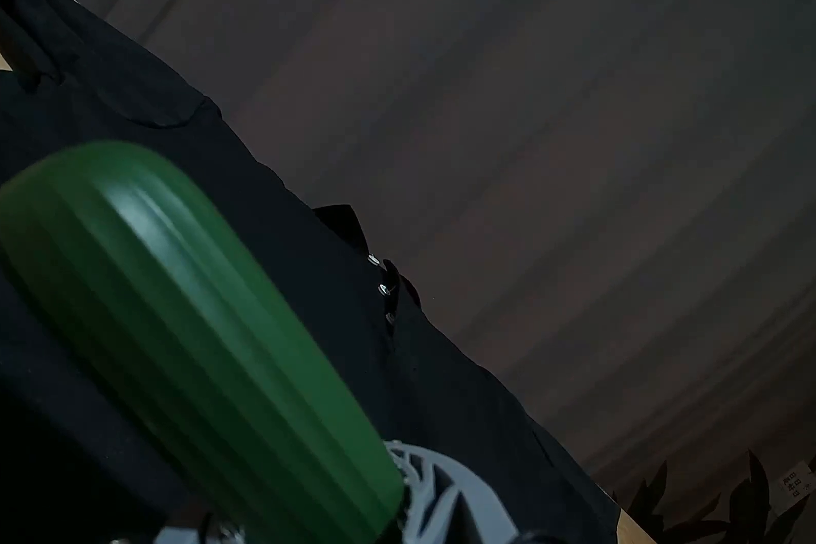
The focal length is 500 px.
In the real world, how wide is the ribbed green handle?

About 0.029 metres.

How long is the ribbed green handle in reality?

I'd put the ribbed green handle at 0.082 metres.

